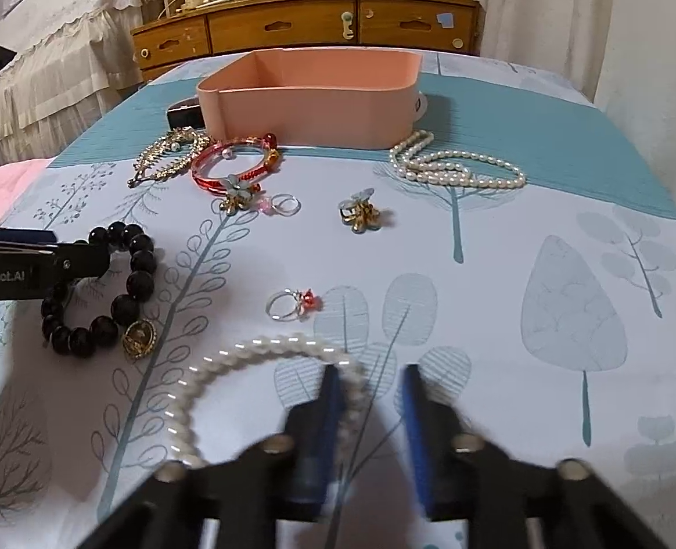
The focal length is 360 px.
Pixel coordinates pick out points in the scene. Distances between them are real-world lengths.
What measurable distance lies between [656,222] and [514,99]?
0.210m

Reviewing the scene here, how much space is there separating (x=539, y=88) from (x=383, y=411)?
0.443 metres

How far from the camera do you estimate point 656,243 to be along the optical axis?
16.6 cm

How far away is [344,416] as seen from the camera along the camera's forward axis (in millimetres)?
121

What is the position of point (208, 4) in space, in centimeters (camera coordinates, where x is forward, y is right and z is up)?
(91.0, -47.6, 93.3)

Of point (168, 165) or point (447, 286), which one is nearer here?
point (447, 286)

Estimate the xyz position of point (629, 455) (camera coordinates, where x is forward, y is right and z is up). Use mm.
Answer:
(91, 114, -72)

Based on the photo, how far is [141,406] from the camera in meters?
0.125

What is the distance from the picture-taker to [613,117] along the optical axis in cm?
29.6

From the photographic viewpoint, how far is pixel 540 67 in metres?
0.530

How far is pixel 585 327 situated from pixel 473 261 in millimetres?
65

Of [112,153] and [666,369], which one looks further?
[112,153]

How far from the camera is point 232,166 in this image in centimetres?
23.9

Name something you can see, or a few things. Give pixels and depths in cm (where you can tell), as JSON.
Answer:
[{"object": "ring", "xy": [290, 304]}, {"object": "wooden dresser", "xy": [305, 25], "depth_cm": 87.5}, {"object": "pearl necklace", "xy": [450, 167]}, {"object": "white pearl bracelet", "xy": [229, 365]}, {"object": "pink open box", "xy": [310, 109], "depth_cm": 22.5}]

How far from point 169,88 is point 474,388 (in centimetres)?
51.8

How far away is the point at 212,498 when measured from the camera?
64 mm

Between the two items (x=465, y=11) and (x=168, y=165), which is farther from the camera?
(x=465, y=11)

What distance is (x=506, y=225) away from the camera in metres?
0.181
